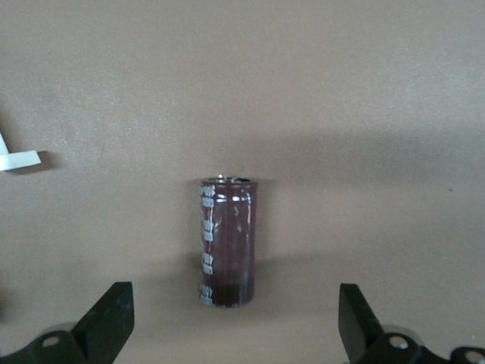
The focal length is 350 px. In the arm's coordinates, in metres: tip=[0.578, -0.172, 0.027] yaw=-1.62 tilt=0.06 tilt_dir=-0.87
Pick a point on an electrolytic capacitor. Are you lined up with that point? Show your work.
Electrolytic capacitor: at (229, 241)
Spot straight below the gripper: (236, 298)
Gap right in the image: about -0.003 m
Gap up in the image: about 0.028 m
Image right, in the arm's axes = (cos(yaw), sin(yaw)) = (cos(-1.62), sin(-1.62)) = (-0.049, -0.999)
Image up, in the arm's axes = (-sin(yaw), cos(yaw)) = (0.999, -0.049)
Move = gap right * image right + gap up * image up = -0.003 * (-0.049, -0.999) + 0.028 * (0.999, -0.049) = (0.028, 0.002) m
New position = tip + move = (0.578, -0.172) + (0.028, 0.002) = (0.606, -0.170) m
Length of the move = sqrt(0.028^2 + 0.002^2) = 0.028 m
Lined up (within 0.02 m)? 0.028 >= 0.02, so no
